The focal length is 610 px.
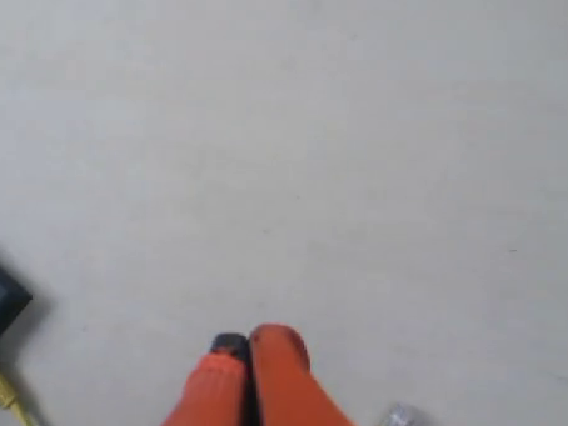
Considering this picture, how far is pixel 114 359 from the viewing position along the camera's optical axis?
0.31 metres

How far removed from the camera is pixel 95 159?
13.33 inches

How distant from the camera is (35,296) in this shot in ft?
1.05

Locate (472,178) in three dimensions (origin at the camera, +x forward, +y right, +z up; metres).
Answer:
(0.320, 0.095, 0.018)

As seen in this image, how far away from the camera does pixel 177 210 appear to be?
1.075ft

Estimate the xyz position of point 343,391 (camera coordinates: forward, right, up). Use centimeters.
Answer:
(29.9, 2.8, -8.6)

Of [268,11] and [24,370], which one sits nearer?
[24,370]

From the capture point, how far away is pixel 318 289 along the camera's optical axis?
312mm

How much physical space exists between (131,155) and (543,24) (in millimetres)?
231

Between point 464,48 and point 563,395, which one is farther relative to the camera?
point 464,48

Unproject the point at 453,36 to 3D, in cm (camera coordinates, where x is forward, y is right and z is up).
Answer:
(34.0, 9.1, 9.5)

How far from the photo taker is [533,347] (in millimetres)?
298

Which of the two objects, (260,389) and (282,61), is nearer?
(260,389)

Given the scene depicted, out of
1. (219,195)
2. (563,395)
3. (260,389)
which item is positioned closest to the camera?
(260,389)

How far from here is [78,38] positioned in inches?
14.12

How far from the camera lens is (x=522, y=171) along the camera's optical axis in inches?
12.57

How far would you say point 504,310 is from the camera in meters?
0.30

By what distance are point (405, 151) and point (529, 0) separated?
0.351 ft

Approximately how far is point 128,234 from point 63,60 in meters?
0.12

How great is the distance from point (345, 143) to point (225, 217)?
0.07 metres

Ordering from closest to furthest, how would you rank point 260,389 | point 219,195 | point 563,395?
1. point 260,389
2. point 563,395
3. point 219,195

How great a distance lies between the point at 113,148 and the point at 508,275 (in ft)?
0.71
